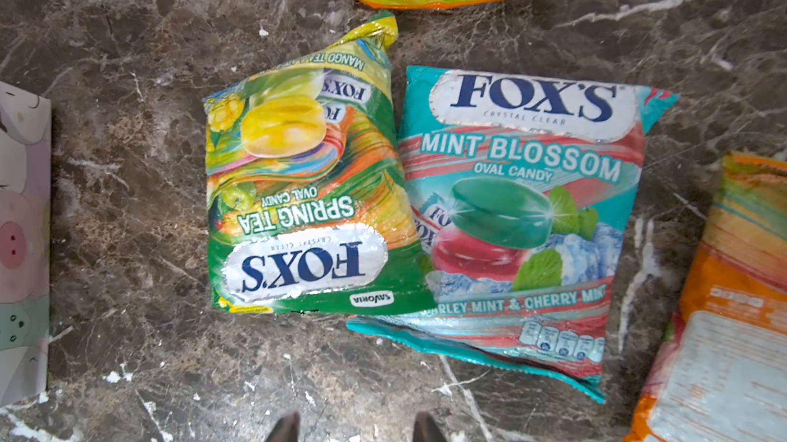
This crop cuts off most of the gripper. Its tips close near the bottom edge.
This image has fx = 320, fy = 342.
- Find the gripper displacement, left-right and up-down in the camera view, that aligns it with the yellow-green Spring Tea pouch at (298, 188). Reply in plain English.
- Approximately 1.1 inches to the left and 1.4 inches up.
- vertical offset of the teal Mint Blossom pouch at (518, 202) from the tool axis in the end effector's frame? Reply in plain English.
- Go 1.4 inches up.
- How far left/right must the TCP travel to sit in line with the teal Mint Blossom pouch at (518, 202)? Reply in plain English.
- 3.2 inches to the right.
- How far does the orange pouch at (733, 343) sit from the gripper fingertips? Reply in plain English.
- Around 7.0 inches to the orange pouch at (733, 343).
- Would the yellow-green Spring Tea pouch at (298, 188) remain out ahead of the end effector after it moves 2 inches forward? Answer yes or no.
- Yes
